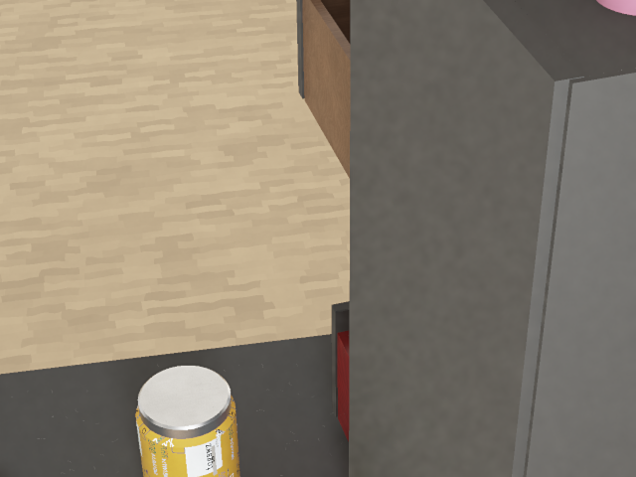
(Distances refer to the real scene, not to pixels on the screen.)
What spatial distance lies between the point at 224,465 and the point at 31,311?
1387mm

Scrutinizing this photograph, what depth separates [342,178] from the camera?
2.844 m

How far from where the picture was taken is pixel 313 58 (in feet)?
3.763

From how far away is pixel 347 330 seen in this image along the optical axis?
1.253 m

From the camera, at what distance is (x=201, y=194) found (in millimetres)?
2803

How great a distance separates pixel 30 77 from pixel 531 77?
2691 millimetres

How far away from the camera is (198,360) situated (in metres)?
1.411

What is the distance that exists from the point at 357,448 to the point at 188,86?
2.102 meters

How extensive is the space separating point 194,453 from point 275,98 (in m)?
2.009

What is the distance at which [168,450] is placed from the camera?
1164 millimetres

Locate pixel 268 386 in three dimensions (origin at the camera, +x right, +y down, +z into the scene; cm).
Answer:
(-5.1, 15.2, 137.8)

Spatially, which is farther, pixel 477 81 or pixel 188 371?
pixel 188 371

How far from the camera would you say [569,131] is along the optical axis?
63.8cm

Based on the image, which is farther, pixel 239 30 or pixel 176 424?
pixel 239 30

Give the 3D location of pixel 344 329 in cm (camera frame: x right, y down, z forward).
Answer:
(2.5, 8.5, 125.2)

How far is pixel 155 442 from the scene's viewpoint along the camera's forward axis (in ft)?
3.822

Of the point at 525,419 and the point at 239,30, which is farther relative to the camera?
the point at 239,30
